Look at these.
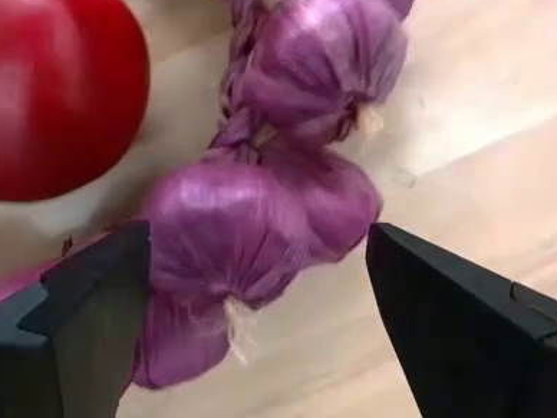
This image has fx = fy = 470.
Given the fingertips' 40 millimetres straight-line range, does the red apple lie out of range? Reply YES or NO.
YES.
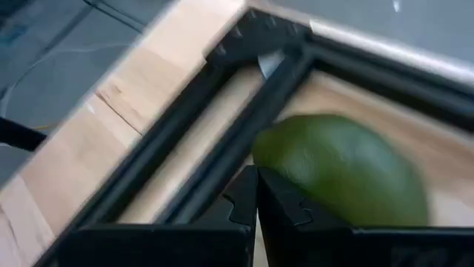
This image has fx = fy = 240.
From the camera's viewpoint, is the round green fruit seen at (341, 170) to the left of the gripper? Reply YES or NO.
NO.
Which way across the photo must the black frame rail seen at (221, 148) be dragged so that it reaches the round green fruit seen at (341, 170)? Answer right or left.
Right.
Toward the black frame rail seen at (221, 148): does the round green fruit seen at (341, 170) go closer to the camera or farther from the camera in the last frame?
Farther.
